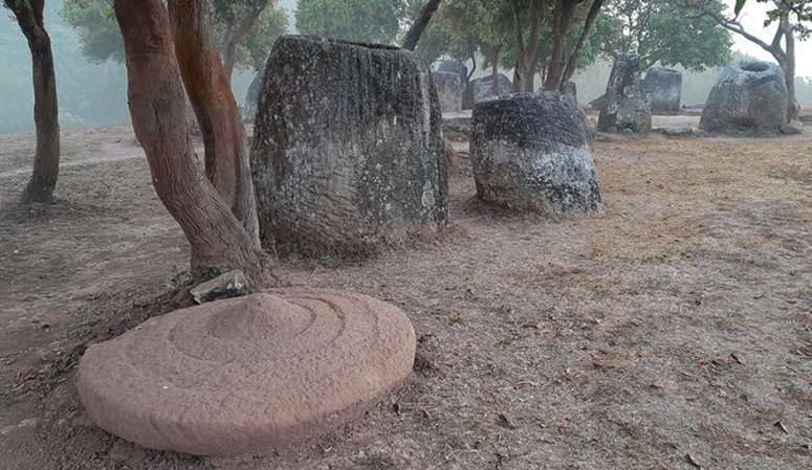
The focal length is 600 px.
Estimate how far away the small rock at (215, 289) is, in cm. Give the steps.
Edges: (190, 295), (247, 280)
Actual size ~ 32.7 cm
Apparent size = sqrt((247 - 190)**2 + (295 - 280)**2) = 59 px
Depth = focal length * actual size / apparent size = 600 * 32.7 / 59 = 332.5 cm
